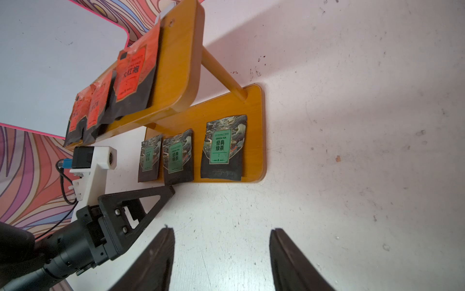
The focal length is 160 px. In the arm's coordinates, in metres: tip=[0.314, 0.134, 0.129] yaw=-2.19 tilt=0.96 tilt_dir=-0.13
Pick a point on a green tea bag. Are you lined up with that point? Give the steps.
Green tea bag: at (225, 133)
Spot straight below the gripper: (281, 224)
Error right in the picture: about -0.068 m
Error up in the picture: about 0.115 m
Picture right, in the arm's axes = (cos(yaw), sin(yaw)) = (cos(-2.19), sin(-2.19)) = (-0.580, -0.814)
Picture up, in the arm's axes = (-sin(yaw), cos(yaw)) = (0.814, -0.580)
Move = error right * picture right + error up * picture up = -0.068 * (-0.580, -0.814) + 0.115 * (0.814, -0.580) = (0.133, -0.011) m
Target = tip + move = (0.314, 0.134) + (0.133, -0.011) = (0.447, 0.123) m
Distance to move = sqrt(0.133^2 + (-0.011)^2) = 0.133 m
Lined up (within 0.02 m)? 0.133 >= 0.02, so no
